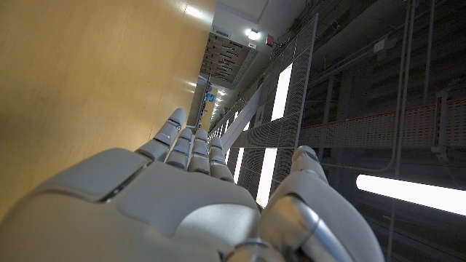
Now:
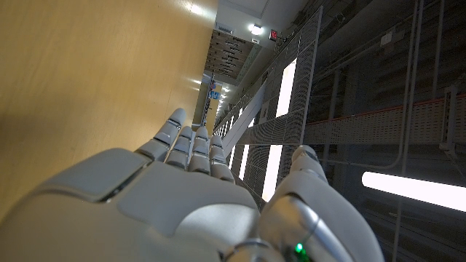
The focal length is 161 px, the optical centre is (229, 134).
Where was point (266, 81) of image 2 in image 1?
[262, 86]
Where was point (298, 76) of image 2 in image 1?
[293, 80]
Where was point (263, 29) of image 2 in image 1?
[259, 34]
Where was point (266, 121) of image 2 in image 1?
[261, 125]
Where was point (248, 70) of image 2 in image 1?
[244, 74]
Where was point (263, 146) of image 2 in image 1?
[258, 150]
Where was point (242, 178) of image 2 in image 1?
[236, 182]
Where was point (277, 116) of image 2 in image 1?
[272, 119]
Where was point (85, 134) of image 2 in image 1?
[61, 88]
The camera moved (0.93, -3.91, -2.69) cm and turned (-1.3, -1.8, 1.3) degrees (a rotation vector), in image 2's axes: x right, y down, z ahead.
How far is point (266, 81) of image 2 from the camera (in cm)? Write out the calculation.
In image 1: (262, 86)
Lens distortion: small
With the camera's turn undone = (262, 86) rotated by (1.3, 1.8, -1.3) degrees = (266, 81)
Parallax in x = 266 - 266 = 0 px, too small to triangulate
Depth: about 601.0 cm
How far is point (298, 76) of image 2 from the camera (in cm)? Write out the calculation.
In image 1: (293, 80)
Lens distortion: small
With the camera's turn undone = (293, 80) rotated by (1.3, 1.8, -1.3) degrees = (298, 74)
Parallax in y = 74 - 76 = -2 px, too small to triangulate
Depth: about 371.7 cm
